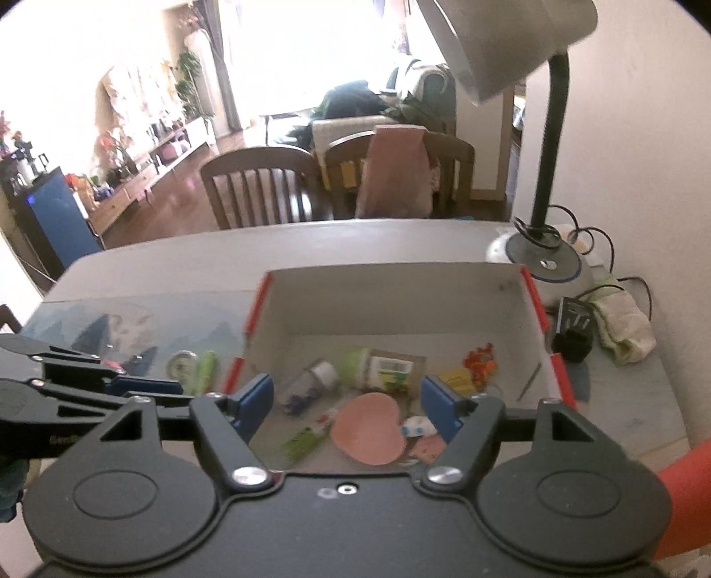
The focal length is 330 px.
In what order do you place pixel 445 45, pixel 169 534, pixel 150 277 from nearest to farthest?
pixel 169 534, pixel 445 45, pixel 150 277

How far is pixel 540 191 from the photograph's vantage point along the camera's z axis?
407 mm

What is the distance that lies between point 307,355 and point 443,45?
39.4cm

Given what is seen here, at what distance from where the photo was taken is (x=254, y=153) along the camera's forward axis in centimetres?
94.6

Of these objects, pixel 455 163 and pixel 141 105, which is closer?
pixel 455 163

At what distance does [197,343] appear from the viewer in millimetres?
432

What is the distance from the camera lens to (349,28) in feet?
10.522

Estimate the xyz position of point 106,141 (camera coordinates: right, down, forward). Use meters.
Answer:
(-2.378, -1.626, 2.318)

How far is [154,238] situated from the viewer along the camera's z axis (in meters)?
2.469

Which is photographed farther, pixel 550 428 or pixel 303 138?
pixel 303 138

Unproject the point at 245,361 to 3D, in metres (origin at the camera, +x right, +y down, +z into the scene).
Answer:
(-0.090, 0.048, 0.281)

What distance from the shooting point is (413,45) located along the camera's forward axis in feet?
10.344

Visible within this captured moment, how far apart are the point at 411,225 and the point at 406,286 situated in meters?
0.256

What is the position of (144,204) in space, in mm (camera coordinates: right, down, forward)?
(-2152, -1075, 2906)

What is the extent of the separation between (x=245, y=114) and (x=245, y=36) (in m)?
1.236

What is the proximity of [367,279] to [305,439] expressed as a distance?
17.6 cm

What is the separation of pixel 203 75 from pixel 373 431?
481.3cm

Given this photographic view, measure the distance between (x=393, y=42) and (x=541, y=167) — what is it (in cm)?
437.4

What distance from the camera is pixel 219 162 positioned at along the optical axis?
97.0 centimetres

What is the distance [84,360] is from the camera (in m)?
0.160

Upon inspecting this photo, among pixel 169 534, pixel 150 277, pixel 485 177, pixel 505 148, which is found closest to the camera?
pixel 169 534

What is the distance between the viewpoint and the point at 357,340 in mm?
402

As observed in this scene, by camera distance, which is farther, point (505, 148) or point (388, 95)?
point (388, 95)
